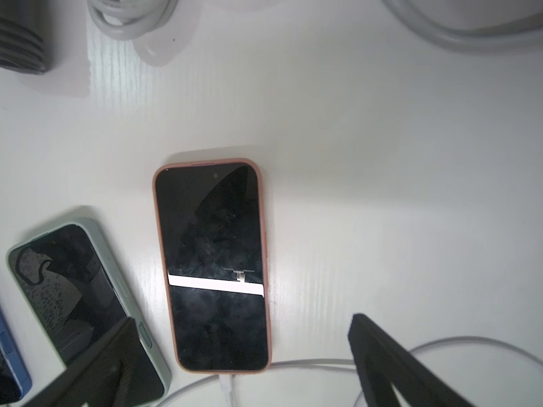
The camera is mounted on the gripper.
For the TCP to aim directly at the phone at [209, 194], the required in-plane correction is 2.3 centimetres left and 2.2 centimetres up.
